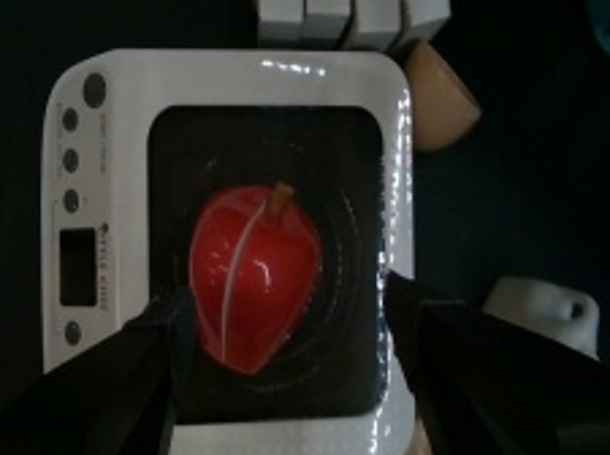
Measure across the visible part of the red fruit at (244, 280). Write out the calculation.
Actual size ≈ 5.3 cm
Opposite edges: (191, 280), (318, 280)
Size in pixels = 318 − 191 = 127 px
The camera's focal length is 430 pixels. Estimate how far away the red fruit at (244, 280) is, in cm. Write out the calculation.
Distance = focal length × actual size / size in pixels = 430 × 5.3 / 127 = 17.9 cm
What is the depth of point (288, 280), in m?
0.171
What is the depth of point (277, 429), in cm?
19.9
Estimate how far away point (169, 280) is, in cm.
19.5
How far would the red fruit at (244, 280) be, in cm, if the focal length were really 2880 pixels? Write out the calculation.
Distance = focal length × actual size / size in pixels = 2880 × 5.3 / 127 = 120.2 cm
